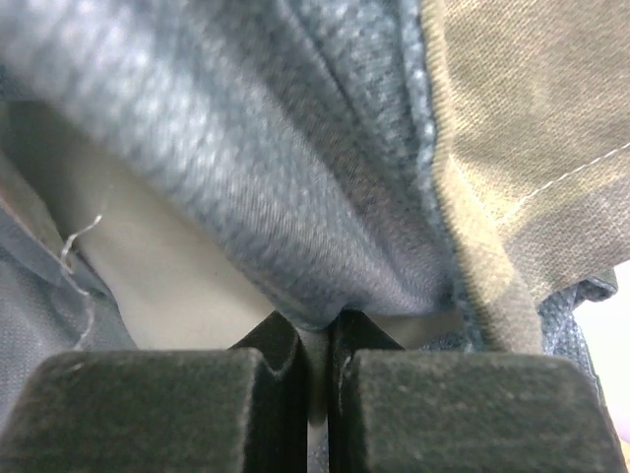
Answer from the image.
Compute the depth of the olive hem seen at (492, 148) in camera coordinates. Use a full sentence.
The distance from the camera to the olive hem seen at (492, 148) is 0.109 m.
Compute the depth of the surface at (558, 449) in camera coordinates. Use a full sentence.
The distance from the camera to the surface at (558, 449) is 0.030 m.
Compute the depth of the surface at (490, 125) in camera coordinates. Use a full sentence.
The distance from the camera to the surface at (490, 125) is 0.106 m.
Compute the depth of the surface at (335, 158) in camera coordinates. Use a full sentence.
The distance from the camera to the surface at (335, 158) is 0.098 m.
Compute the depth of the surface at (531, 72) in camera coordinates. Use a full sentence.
The distance from the camera to the surface at (531, 72) is 0.102 m.
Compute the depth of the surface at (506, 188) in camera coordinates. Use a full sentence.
The distance from the camera to the surface at (506, 188) is 0.114 m.
